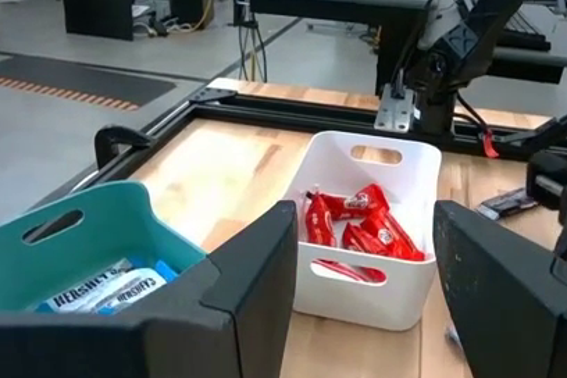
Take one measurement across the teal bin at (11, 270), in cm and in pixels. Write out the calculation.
Actual size ≈ 7.3 cm
Edges: (62, 199), (82, 280)
Size in pixels = sqrt((82 - 62)^2 + (280 - 199)^2) = 83 px
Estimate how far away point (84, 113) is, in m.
2.657
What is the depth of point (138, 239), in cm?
40.6
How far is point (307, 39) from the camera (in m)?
4.163
